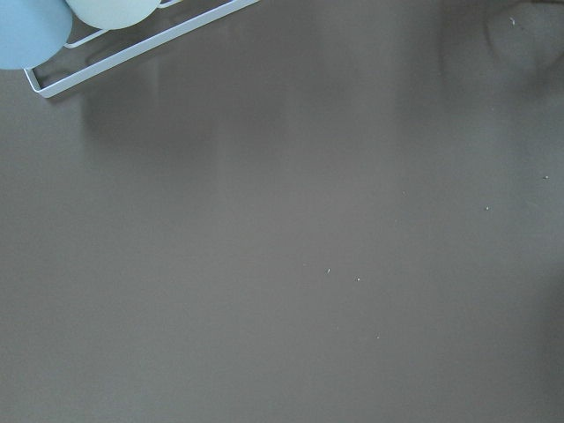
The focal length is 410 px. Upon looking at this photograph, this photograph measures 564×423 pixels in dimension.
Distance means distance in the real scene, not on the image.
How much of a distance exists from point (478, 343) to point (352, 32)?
0.971 ft

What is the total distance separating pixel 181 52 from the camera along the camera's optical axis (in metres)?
0.370

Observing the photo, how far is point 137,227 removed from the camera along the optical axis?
1.169ft

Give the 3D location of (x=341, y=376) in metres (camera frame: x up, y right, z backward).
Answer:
(-0.138, 0.050, -0.347)

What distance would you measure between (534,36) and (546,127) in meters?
0.086

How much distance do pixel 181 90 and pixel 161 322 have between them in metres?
0.205

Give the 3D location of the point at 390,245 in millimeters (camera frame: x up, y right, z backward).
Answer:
(-27, 94, -357)

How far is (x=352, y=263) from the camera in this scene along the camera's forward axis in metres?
0.355

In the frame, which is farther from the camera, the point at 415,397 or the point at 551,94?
the point at 551,94

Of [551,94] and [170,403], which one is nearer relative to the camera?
[170,403]

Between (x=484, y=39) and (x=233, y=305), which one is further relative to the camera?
(x=484, y=39)

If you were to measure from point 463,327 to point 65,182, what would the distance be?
0.367 m

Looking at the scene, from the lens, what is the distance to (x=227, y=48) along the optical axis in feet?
1.218

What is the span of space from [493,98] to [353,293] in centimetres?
21.7

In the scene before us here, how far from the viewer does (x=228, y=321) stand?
35.0 centimetres

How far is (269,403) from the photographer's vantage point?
34.4cm

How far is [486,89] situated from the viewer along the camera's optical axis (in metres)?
0.370

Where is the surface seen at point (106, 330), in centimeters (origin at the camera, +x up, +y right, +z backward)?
(-10.0, -15.0, -34.8)

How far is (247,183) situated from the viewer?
361 mm

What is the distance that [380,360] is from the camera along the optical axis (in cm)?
34.8

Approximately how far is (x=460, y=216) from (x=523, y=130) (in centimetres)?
9.8
